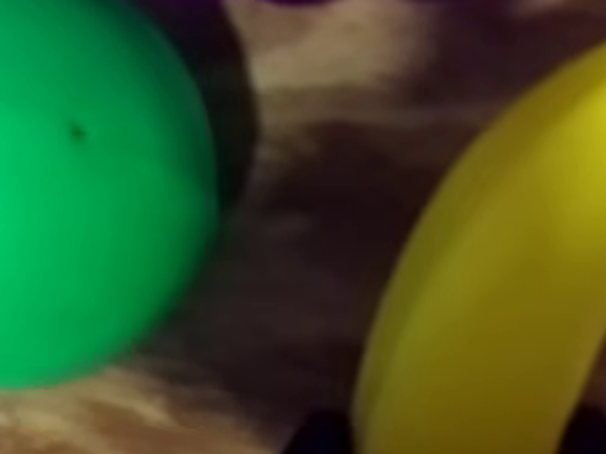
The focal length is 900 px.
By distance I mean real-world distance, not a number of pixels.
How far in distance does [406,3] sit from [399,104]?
0.016 m

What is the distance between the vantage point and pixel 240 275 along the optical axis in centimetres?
15.7

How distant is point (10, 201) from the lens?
101mm

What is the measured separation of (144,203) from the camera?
110 mm

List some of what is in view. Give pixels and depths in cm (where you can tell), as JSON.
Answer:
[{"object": "pear", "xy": [1, 171], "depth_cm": 10.0}, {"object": "banana", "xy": [519, 344]}]

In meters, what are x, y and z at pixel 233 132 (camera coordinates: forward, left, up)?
(0.149, 0.012, 0.016)

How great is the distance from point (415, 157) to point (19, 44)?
67 millimetres

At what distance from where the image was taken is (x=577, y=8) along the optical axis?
12.9 cm

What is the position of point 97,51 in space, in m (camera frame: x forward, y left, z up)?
(0.107, 0.026, 0.021)

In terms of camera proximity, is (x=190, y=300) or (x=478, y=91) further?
(x=190, y=300)

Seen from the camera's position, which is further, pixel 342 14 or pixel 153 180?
pixel 342 14

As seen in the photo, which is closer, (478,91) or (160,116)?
(160,116)

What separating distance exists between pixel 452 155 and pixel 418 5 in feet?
0.080

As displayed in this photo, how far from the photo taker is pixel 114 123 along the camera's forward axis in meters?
0.106

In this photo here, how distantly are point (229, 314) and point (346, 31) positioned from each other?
0.178ft

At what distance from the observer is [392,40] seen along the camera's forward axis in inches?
5.45

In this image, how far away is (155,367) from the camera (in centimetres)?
16.7

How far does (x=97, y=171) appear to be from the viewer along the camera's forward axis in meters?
0.105
